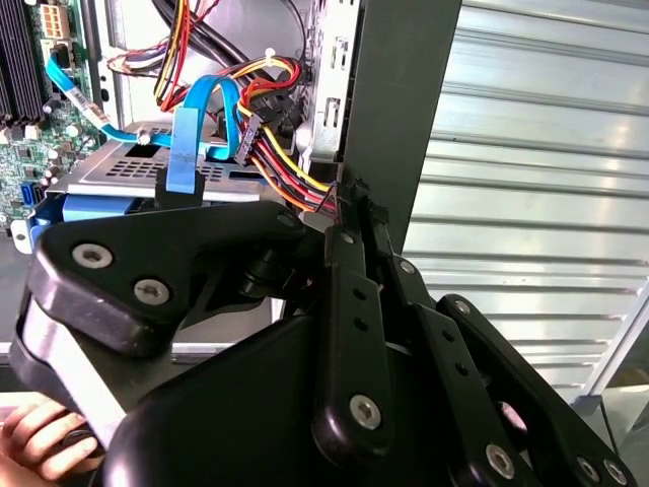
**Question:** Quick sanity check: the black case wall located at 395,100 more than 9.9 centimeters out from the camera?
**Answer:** yes

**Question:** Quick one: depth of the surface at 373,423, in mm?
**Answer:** Depth: 64 millimeters.

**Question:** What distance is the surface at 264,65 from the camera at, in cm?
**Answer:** Its depth is about 23.2 centimeters.

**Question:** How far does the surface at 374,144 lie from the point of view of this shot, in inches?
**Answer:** I'd estimate 6.6 inches.

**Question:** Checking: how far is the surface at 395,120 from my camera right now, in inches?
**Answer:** About 6.4 inches.

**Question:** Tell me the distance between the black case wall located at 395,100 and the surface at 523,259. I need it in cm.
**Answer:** Around 34.2 centimeters.

